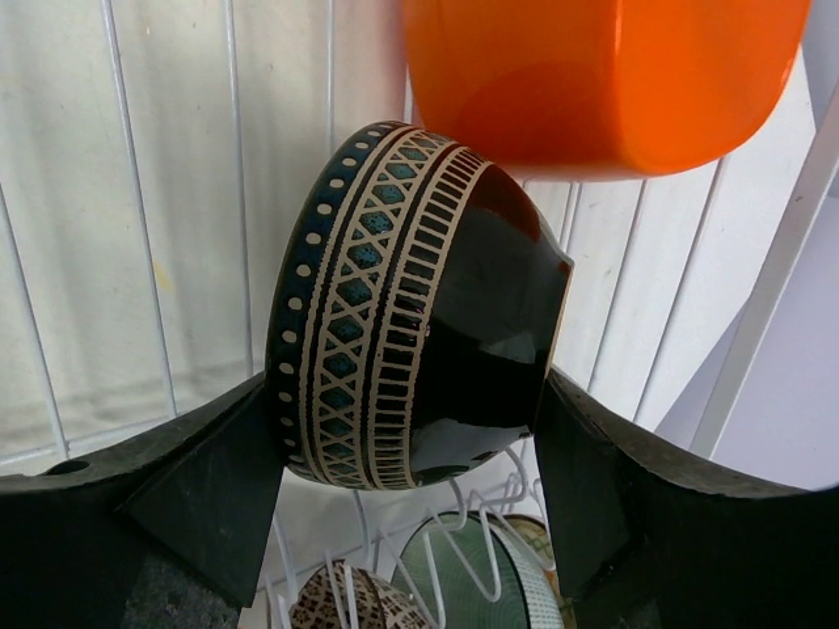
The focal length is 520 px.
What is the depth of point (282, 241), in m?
0.200
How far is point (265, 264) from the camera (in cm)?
20.0
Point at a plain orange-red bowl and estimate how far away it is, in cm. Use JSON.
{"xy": [560, 88], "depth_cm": 13.6}
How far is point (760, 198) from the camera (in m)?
0.403
